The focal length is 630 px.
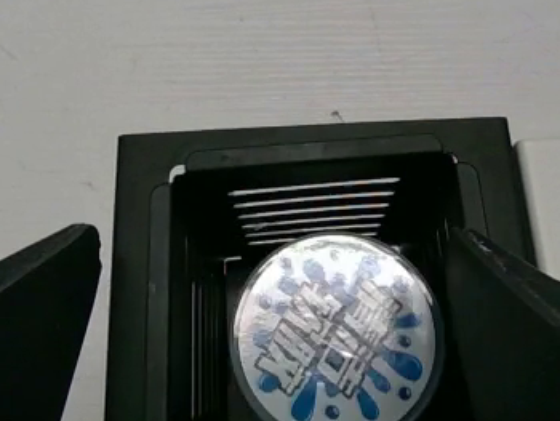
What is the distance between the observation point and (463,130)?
0.166 meters

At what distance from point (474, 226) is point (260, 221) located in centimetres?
6.9

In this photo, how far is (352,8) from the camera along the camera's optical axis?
32.8cm

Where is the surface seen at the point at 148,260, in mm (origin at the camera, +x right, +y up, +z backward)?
(-33, -12, -160)

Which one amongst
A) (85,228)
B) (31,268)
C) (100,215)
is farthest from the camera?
(100,215)

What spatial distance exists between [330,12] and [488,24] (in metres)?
0.083

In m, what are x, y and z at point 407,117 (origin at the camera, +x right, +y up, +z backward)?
(0.063, 0.046, -0.309)

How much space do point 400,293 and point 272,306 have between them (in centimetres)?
3.8

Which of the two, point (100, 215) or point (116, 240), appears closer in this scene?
point (116, 240)

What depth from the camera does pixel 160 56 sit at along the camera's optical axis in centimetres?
32.5

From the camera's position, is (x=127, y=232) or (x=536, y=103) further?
(x=536, y=103)

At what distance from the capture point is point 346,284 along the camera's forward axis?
189mm

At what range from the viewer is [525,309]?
9.8 centimetres

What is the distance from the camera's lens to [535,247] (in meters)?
0.159

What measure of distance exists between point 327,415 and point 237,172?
2.87 inches

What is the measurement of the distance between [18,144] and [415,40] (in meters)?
0.209

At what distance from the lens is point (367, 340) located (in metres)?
0.185

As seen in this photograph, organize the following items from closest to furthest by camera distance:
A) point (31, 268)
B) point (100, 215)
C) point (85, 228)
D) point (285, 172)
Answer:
point (31, 268)
point (85, 228)
point (285, 172)
point (100, 215)

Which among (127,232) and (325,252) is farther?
(325,252)

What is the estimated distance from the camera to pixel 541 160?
0.539 feet

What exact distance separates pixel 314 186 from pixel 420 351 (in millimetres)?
56

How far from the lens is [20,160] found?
12.25 inches

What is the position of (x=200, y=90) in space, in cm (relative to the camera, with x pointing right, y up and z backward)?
(-4.0, 6.1, -31.8)
